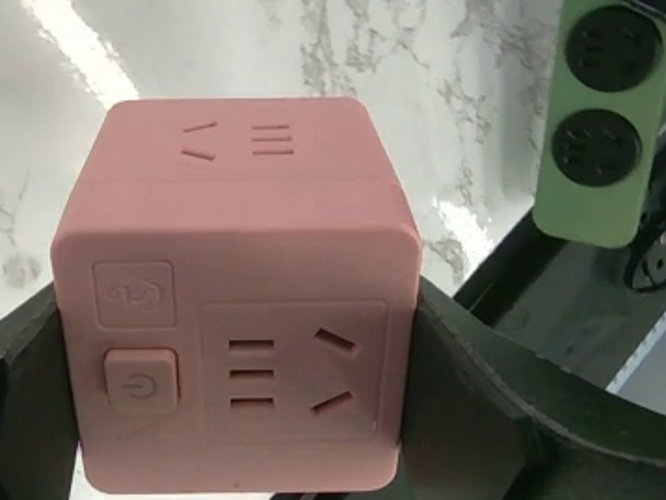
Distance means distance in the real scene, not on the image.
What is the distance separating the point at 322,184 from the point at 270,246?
0.059 feet

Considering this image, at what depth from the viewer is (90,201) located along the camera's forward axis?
0.12 m

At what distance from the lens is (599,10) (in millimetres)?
308

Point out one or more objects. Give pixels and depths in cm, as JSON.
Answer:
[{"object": "pink cube plug", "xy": [239, 303], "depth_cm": 11.7}]

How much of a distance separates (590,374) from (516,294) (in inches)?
3.69

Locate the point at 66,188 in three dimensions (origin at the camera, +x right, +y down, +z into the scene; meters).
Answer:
(-0.094, -0.022, 0.249)

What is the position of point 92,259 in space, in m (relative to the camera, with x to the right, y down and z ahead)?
(-0.038, 0.002, 0.111)

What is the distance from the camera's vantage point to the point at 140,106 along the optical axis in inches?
5.89

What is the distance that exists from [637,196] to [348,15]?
154 mm

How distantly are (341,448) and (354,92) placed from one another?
208 mm

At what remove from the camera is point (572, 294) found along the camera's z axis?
441mm

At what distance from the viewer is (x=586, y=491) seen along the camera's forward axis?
0.07m

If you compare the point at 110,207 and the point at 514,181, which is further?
the point at 514,181

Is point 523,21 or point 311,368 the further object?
point 523,21

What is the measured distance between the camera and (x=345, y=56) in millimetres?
304

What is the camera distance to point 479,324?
0.12 meters

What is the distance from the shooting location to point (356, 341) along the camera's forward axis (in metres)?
0.12

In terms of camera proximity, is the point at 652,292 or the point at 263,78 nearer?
the point at 263,78
